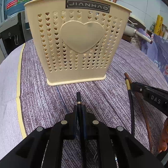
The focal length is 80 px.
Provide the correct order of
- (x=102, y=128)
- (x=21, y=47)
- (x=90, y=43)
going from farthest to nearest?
(x=21, y=47), (x=90, y=43), (x=102, y=128)

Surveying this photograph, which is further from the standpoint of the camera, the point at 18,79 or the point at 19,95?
the point at 18,79

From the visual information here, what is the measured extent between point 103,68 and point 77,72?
50 mm

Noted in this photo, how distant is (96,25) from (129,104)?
154 mm

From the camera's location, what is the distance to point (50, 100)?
0.133m

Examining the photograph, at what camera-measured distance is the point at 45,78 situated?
16.4 centimetres

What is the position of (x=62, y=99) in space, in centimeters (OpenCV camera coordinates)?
(-3.8, 2.8, 13.8)

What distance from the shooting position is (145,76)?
0.215 m

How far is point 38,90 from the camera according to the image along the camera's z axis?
0.462 feet

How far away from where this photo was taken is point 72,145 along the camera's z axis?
0.297 feet

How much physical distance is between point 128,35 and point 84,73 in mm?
753

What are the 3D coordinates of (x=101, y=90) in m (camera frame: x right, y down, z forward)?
(0.036, 0.012, 0.160)

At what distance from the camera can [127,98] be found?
152 mm

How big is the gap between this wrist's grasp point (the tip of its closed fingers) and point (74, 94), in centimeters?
2.8

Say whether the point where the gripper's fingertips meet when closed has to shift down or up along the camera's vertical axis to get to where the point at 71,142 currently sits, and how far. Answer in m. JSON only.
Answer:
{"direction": "down", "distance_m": 0.048}

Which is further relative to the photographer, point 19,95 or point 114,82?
point 114,82

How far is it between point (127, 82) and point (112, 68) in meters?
0.060

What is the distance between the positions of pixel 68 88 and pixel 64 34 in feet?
0.332

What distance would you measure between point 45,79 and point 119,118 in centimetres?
17.0

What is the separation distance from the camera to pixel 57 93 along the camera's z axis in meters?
0.143

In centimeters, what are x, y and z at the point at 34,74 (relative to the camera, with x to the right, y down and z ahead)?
(-12.4, -2.6, 16.9)

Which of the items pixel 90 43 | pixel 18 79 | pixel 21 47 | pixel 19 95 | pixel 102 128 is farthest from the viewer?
pixel 21 47

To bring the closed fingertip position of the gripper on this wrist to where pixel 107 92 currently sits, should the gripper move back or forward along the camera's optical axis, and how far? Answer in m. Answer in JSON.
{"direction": "forward", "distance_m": 0.028}

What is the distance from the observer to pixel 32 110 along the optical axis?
0.381 ft

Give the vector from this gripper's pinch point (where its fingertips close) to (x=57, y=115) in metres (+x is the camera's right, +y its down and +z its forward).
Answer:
(-0.036, 0.013, -0.011)

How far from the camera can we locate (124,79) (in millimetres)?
190
